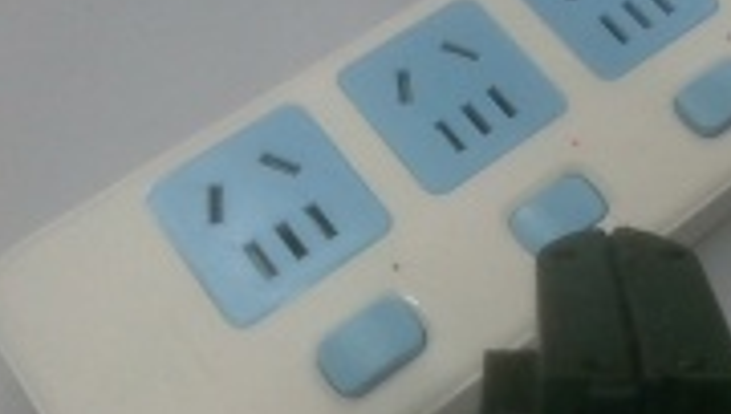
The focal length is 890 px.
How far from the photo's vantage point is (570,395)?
3.02 inches

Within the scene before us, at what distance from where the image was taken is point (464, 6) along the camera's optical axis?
0.596 feet

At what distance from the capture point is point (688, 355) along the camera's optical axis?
0.078 metres

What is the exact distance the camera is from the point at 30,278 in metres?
0.166

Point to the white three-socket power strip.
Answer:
(282, 306)

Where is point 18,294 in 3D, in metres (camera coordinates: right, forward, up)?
(-0.059, 0.165, -0.015)

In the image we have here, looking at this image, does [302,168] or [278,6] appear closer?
[302,168]

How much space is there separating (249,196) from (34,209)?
2.44 inches

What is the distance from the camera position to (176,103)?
214 mm

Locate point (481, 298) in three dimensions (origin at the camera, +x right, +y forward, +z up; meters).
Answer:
(0.021, 0.156, -0.016)

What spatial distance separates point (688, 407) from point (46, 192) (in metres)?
0.165

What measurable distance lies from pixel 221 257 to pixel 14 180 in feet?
0.226

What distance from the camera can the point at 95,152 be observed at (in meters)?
0.210

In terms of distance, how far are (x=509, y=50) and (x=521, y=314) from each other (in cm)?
5.5

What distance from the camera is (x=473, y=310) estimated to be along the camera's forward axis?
6.12 inches

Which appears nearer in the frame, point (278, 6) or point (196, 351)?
point (196, 351)

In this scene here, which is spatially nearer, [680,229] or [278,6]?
[680,229]

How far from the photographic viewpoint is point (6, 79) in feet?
0.722
